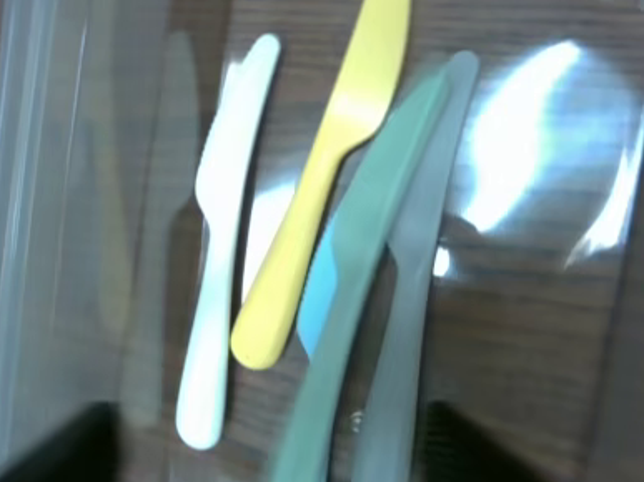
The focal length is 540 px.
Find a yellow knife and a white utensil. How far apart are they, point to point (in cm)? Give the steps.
Yellow knife: pixel (365, 85), depth ≈ 20.3 cm
White utensil: pixel (232, 135), depth ≈ 21.7 cm
Offset in the image plane ≈ 5.4 cm
Depth offset = 21.7 - 20.3 = 1.4 cm
Distance = √(offset in the image plane² + depth offset²) = √(5.4² + 1.4²) = 5.6 cm
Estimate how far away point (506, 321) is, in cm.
19.8
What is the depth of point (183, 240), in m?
0.24
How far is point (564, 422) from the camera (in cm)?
19.4
